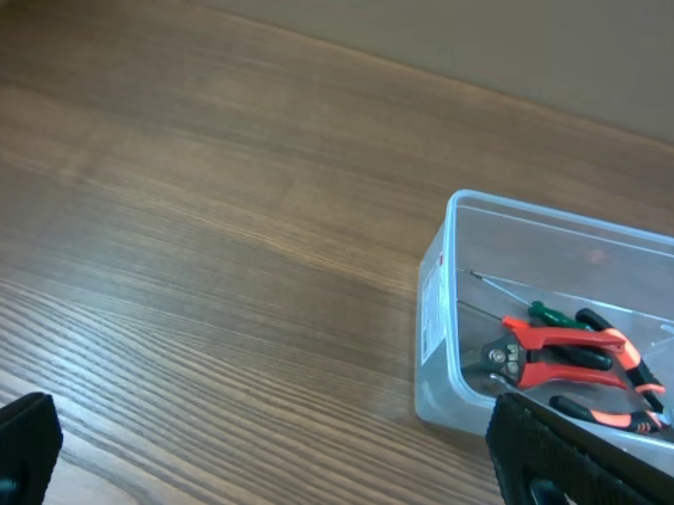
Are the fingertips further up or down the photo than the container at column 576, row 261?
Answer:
Down
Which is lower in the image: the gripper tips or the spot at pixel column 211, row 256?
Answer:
The gripper tips
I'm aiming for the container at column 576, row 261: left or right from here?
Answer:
Right
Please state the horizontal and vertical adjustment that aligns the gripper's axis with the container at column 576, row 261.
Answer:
Right 274 mm, down 118 mm
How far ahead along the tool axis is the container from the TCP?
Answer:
302 mm
